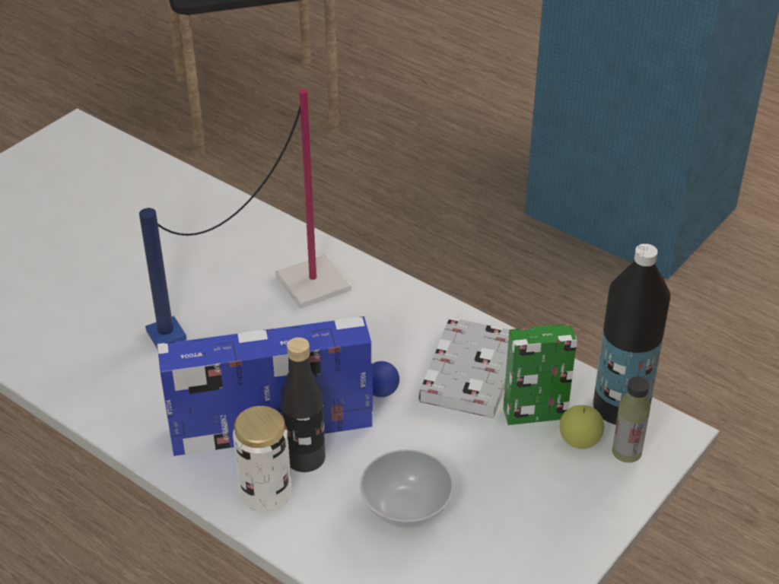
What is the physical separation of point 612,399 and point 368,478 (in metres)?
0.39

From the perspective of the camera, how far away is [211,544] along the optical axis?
2.67 m

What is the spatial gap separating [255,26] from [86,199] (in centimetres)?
185.8

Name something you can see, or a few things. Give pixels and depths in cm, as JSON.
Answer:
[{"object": "ball", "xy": [384, 379], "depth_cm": 204.1}, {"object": "book", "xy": [467, 369], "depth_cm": 208.9}]

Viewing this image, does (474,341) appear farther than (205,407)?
Yes

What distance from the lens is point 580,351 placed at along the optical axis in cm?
308.2

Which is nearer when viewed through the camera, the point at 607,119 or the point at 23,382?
the point at 23,382

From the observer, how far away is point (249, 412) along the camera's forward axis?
1849mm

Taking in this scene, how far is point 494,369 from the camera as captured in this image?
2087 millimetres

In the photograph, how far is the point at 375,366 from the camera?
205.1 cm

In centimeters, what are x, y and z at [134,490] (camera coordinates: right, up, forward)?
(-53.2, -41.3, 277.3)

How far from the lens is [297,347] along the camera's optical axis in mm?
1830

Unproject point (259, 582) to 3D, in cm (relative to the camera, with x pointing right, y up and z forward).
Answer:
(-25.5, -56.6, 259.8)

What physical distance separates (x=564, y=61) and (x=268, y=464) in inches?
62.79

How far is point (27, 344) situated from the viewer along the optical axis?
85.40 inches

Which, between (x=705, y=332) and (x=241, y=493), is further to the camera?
(x=705, y=332)

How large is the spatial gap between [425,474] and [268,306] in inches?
18.32

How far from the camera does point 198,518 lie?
191.0 cm
